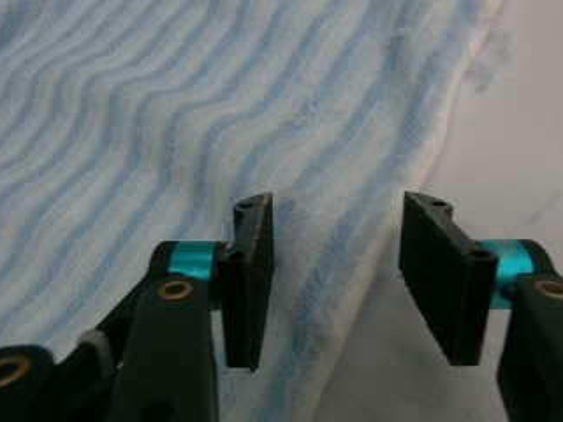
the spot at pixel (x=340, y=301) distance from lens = 4.4 in.
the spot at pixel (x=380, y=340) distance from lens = 4.1 in.
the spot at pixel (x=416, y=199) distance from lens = 3.5 in.
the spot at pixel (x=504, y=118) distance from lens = 4.9 in.
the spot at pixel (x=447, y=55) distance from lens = 5.6 in.
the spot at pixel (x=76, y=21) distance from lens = 8.3 in.
